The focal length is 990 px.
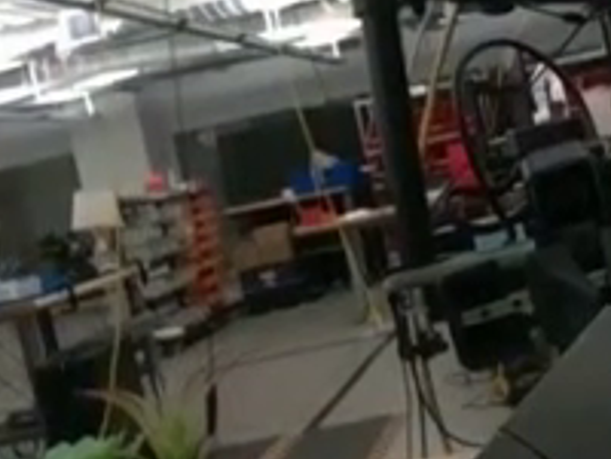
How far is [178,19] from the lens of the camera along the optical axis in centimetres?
464.2

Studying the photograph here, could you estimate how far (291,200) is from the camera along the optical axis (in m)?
4.593

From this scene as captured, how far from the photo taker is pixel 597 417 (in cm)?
7.4

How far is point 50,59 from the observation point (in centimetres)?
477.6

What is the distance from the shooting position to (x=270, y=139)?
4612mm

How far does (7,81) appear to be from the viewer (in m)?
4.813
